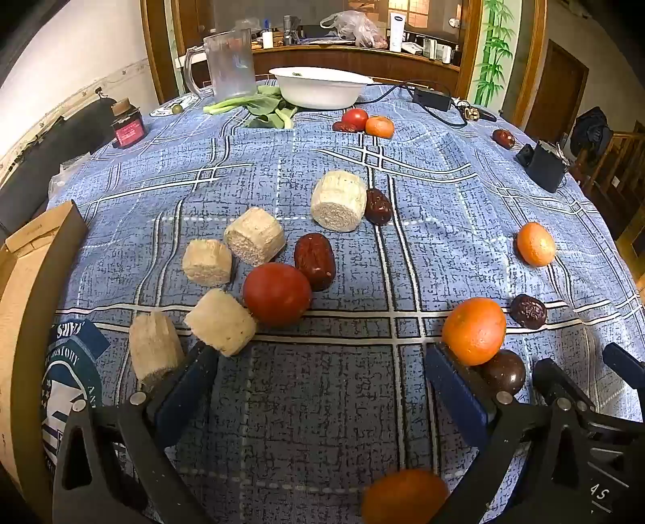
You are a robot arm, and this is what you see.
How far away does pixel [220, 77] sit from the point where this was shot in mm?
292

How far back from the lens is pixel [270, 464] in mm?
81

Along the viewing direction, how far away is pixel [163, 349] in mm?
89

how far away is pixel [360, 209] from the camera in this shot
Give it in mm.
143

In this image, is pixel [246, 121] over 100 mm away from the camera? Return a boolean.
True

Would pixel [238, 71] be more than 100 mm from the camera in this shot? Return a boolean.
True

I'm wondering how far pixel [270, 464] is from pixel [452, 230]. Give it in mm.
167

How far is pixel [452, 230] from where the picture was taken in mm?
146

